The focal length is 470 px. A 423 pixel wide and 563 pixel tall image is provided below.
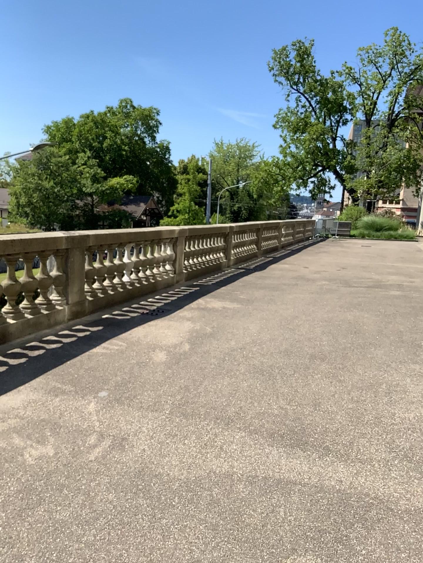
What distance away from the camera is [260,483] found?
2.56m

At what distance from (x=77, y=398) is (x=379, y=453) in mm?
2148

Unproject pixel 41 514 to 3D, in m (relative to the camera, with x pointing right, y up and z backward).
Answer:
(-0.80, -1.13, -2.22)

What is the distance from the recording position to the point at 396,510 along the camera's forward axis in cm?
239

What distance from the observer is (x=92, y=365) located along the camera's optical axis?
168 inches

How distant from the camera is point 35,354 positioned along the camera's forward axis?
4.71 metres

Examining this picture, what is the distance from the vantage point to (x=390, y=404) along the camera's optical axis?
3.61 meters

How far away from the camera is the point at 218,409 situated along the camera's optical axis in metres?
3.47

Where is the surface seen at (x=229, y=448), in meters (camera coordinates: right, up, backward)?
(0.11, -1.08, -2.92)

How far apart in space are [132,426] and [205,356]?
1609 millimetres

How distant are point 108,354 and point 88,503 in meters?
2.35

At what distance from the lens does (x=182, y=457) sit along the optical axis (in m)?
2.79

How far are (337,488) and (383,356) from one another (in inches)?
93.9

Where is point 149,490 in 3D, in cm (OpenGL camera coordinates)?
(-32, -112, -245)

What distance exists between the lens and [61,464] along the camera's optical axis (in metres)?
2.65

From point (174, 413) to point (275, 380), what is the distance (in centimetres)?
109

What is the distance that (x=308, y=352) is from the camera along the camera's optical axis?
4840mm

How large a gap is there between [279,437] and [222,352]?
1795mm
